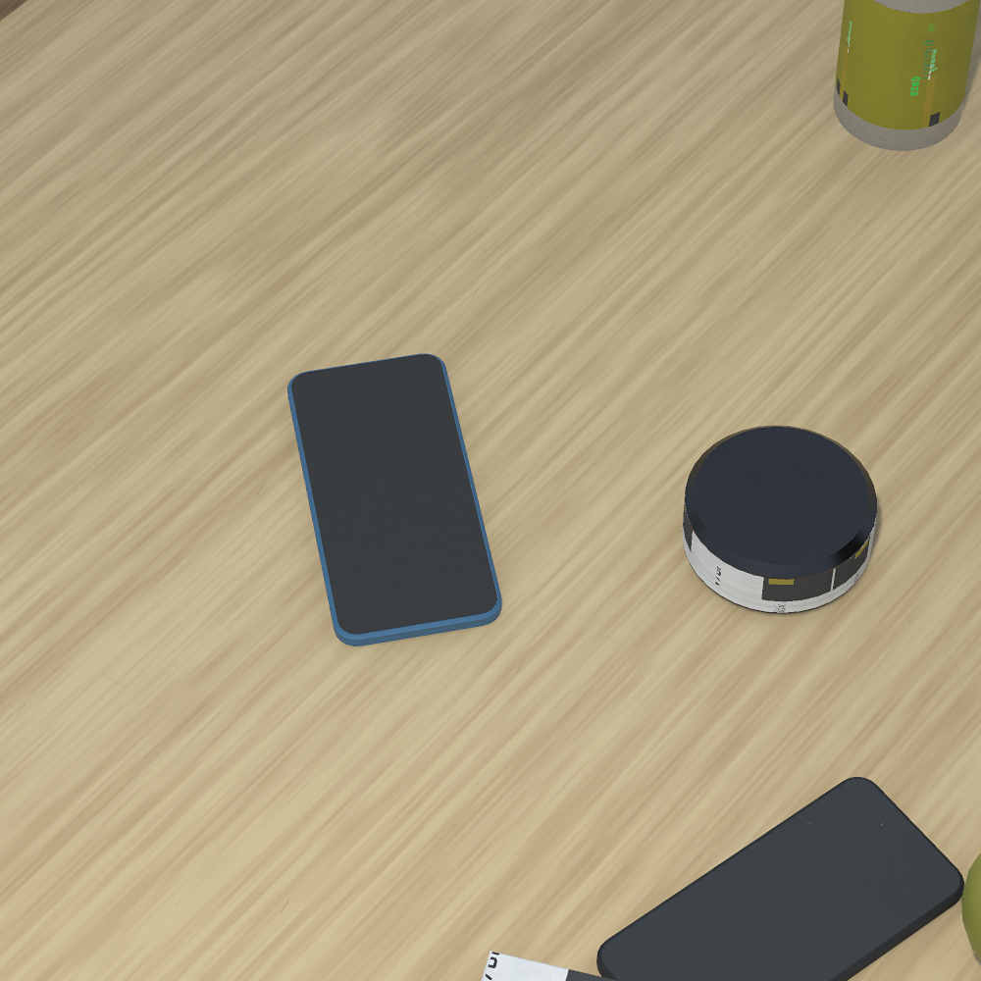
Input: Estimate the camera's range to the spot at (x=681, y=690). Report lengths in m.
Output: approximately 1.26 meters
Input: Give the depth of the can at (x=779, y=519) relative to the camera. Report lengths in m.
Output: approximately 1.28 meters
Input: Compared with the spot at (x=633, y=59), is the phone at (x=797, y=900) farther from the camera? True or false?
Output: false
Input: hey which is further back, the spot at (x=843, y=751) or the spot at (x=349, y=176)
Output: the spot at (x=349, y=176)
